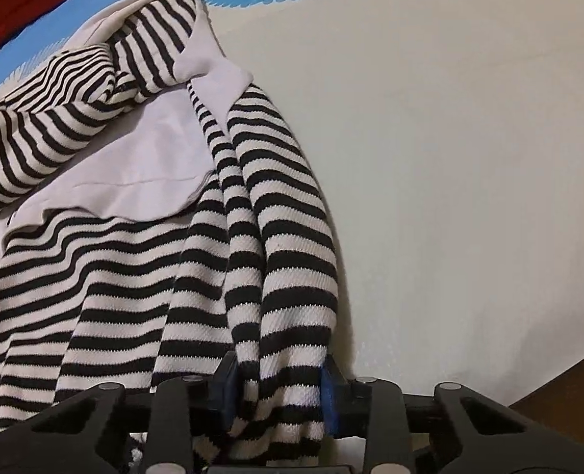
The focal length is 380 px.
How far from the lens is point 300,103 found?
0.868ft

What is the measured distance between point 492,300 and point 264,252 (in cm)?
11.6

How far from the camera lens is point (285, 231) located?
17.1 centimetres

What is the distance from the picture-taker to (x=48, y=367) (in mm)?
195

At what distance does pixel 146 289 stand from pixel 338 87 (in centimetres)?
19.2

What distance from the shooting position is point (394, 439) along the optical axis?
0.07 metres

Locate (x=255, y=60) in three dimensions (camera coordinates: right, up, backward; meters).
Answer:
(-0.030, 0.153, -0.306)

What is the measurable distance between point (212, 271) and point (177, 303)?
0.03 m

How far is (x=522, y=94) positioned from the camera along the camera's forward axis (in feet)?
0.76

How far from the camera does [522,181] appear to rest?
199 mm

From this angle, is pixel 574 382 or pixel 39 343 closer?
pixel 574 382

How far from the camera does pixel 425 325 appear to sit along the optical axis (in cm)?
17.4

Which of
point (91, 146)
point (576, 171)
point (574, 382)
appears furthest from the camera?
point (91, 146)

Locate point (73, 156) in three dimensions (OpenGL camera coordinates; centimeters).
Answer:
(-18.8, 7.4, -29.0)

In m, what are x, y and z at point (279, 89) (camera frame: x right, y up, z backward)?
(-0.009, 0.113, -0.278)

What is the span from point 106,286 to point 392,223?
0.17 m

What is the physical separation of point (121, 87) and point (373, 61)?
8.22 inches

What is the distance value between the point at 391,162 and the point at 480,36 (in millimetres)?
174

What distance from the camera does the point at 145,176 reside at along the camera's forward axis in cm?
24.9

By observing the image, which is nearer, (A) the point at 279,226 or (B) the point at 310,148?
(A) the point at 279,226

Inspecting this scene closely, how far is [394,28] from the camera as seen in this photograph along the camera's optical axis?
294 millimetres

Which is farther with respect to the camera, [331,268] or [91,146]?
[91,146]

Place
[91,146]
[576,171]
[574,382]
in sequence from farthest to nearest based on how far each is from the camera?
[91,146] > [576,171] > [574,382]
